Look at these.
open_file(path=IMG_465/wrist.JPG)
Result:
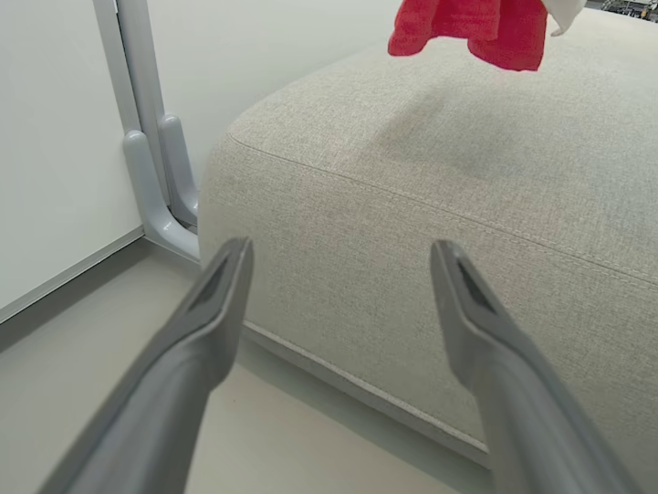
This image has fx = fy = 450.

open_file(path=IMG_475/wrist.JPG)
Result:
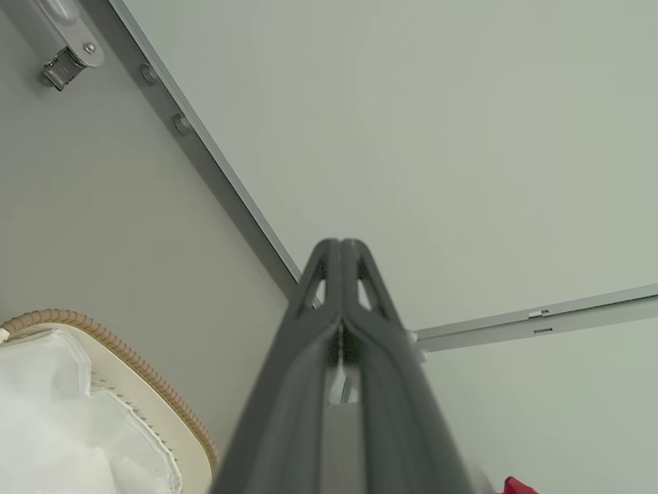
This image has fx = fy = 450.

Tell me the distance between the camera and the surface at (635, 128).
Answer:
616 millimeters
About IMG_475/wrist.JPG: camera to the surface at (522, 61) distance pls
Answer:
601 millimeters
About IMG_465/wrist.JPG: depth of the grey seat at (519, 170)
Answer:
369 millimeters
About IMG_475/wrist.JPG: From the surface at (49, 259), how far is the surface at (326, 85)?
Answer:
448 millimeters
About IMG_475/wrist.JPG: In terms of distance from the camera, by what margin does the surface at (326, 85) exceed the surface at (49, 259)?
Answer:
129 millimeters
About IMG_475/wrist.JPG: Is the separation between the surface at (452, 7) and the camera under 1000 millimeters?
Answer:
yes
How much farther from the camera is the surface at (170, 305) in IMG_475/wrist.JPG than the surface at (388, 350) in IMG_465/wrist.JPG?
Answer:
276 millimeters
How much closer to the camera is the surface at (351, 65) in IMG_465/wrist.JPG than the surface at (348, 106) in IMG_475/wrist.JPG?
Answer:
115 millimeters
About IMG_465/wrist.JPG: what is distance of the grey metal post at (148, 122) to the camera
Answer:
682 millimeters
